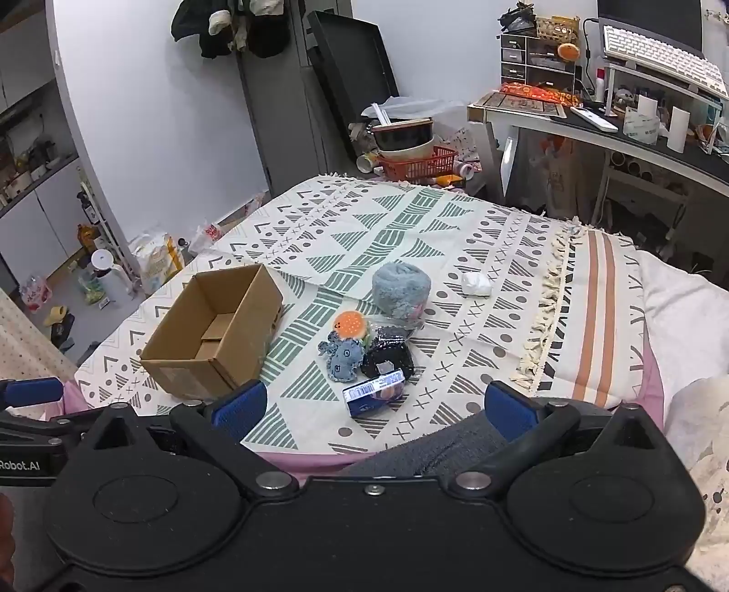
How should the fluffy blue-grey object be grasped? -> It should be gripped gently around its sides, as it appears soft and likely to compress.
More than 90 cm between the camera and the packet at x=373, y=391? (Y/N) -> N
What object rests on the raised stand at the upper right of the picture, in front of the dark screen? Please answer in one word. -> Keyboard
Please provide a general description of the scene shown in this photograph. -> The photograph shows a cluttered indoor room with a patterned cloth spread over a large flat surface, on which several small items rest. A desk stands in the background, a kitchen area is visible at the left, and dark robotic equipment occupies the foreground.
